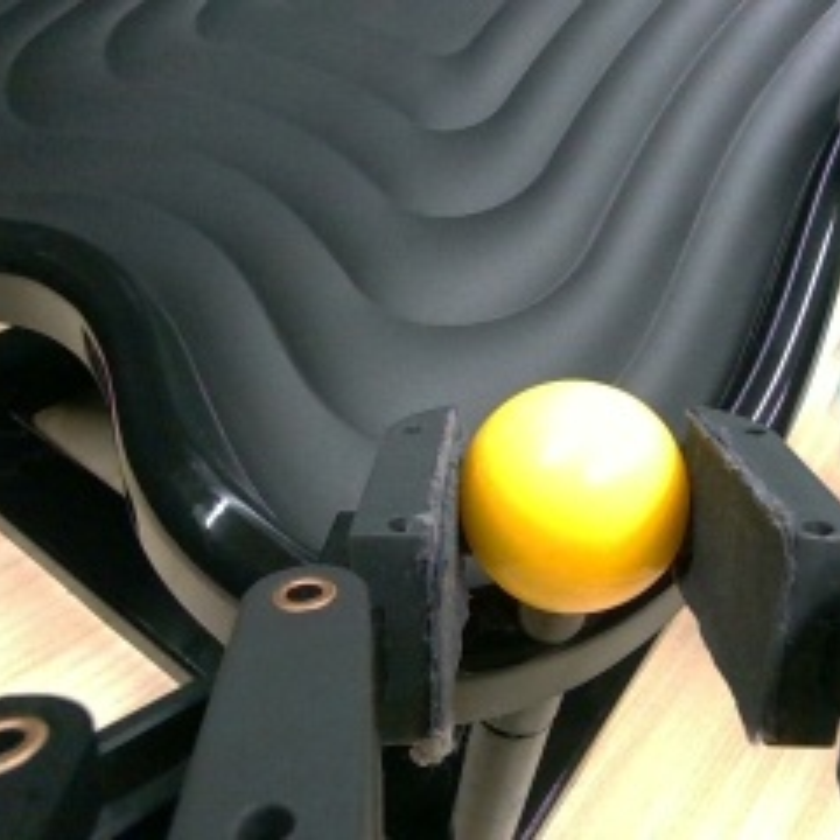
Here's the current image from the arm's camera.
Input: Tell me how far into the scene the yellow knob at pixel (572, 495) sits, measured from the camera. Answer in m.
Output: It's roughly 0.090 m from the lens.
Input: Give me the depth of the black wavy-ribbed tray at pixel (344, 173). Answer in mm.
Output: 182 mm or so.
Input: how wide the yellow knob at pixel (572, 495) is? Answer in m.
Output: Around 0.030 m, I'd say.
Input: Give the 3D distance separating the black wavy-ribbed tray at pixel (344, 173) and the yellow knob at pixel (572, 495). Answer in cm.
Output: 12.3 cm
